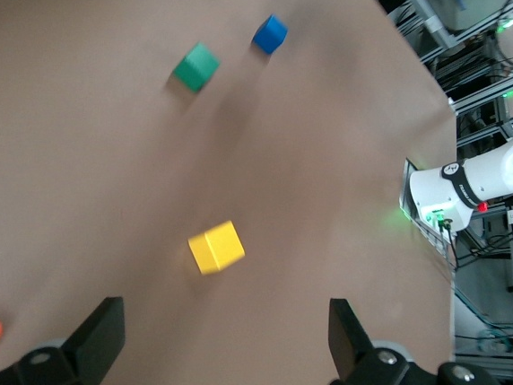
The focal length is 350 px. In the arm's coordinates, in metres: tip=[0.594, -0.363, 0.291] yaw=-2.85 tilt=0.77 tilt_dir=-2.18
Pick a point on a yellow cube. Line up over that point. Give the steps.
Yellow cube: pixel (217, 246)
Spot straight below the gripper: (81, 307)
Offset right in the image ~ 0.152 m
Offset up in the image ~ 0.075 m
Image right, in the arm's axes = (cos(yaw), sin(yaw)) = (cos(-2.85), sin(-2.85)) = (-0.958, -0.287)
Image up, in the arm's axes = (-sin(yaw), cos(yaw)) = (0.287, -0.958)
Move = offset right * image right + offset up * image up = 0.152 * (-0.958, -0.287) + 0.075 * (0.287, -0.958) = (-0.124, -0.115) m
Goal = tip + move = (0.594, -0.363) + (-0.124, -0.115) = (0.470, -0.478) m
Distance to move = sqrt((-0.124)**2 + (-0.115)**2) = 0.169 m
Lined up already (within 0.02 m)? 0.169 >= 0.02, so no
